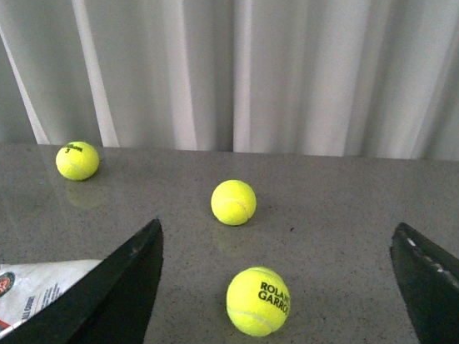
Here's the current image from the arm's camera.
- For alignment with the white packet, what lateral step should the arm take? Use centimetres.
= 23.8 left
- distance from fingertips to the yellow ball at (257, 301)? Use centimetres. Number only.
= 25.4
- what's the forward distance to the white packet from the fingertips along the tool axis
Use centimetres. Number only.
= 13.8
- My camera shows the white packet; should I move up or down in this frame to point straight at it?
= down
